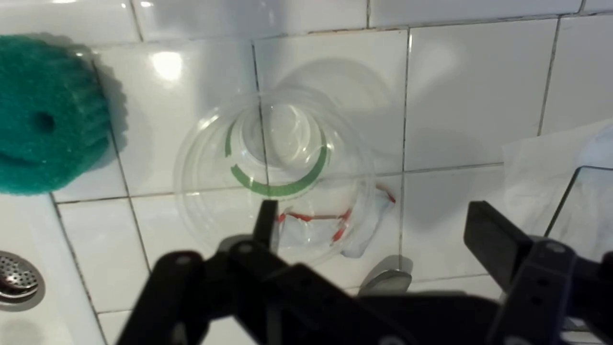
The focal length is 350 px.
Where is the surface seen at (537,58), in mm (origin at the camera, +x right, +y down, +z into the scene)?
(172, -86, 264)

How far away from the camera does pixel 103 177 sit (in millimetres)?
275

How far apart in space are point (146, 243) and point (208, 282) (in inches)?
8.55

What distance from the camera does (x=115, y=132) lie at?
26.3 cm

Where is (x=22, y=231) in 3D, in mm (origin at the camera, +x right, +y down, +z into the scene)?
(-410, 83, 505)

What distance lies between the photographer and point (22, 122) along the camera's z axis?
217 mm

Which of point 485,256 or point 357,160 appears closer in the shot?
point 485,256

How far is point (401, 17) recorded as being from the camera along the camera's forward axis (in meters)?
0.25

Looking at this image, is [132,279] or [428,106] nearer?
[428,106]

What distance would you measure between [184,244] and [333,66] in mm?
192

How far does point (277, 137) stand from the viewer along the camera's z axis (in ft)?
0.89

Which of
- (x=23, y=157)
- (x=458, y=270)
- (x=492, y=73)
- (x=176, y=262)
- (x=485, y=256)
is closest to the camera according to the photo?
(x=176, y=262)

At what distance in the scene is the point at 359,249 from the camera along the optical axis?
30.5 centimetres

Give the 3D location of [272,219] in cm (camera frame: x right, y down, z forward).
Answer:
(-1.4, 1.8, 13.6)

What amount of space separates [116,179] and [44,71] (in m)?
0.10

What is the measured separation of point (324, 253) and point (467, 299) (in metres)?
0.22

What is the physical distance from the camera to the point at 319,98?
264 millimetres

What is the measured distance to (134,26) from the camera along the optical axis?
0.24 metres

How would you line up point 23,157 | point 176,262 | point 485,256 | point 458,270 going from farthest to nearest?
1. point 458,270
2. point 23,157
3. point 485,256
4. point 176,262

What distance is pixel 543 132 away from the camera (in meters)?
0.29

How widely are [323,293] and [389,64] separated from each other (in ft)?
0.69

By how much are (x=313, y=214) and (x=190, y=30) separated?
168 millimetres
